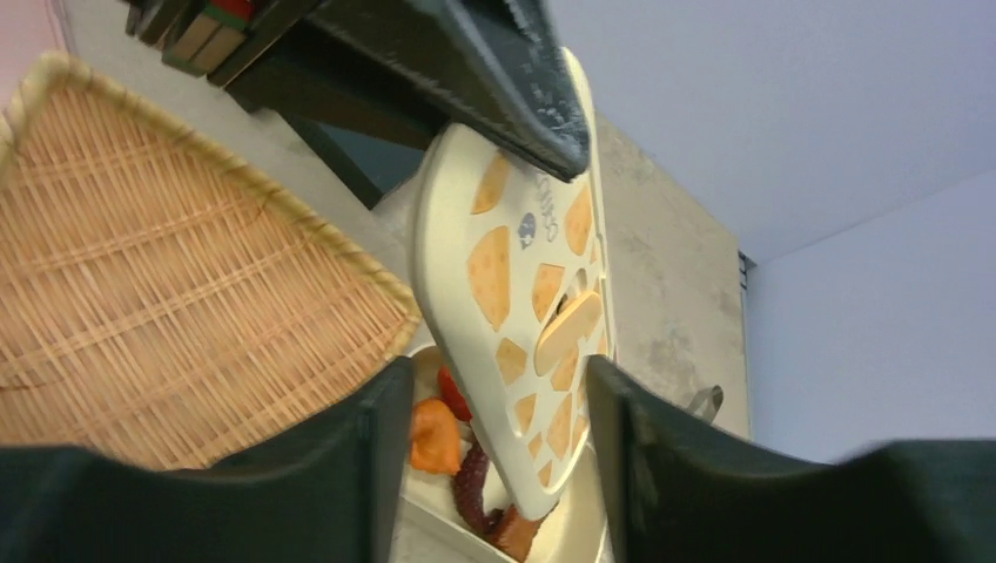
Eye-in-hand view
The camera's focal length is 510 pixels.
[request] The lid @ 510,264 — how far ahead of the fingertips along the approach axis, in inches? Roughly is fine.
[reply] 1 in along the approach axis.
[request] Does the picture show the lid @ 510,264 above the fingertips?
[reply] Yes.
